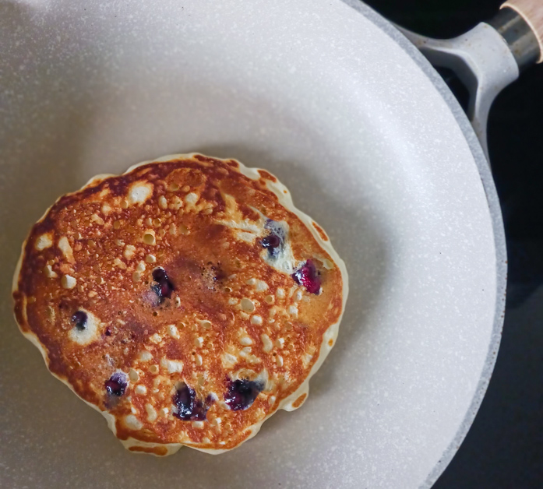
The camera sees the blueberry at (242,393) at a depth of 9.7 inches.
The camera sees the pan handle at (488,56) at a depth of 9.5 inches.
The camera sees the blueberry pancake at (181,301) at a depth of 9.7 inches.
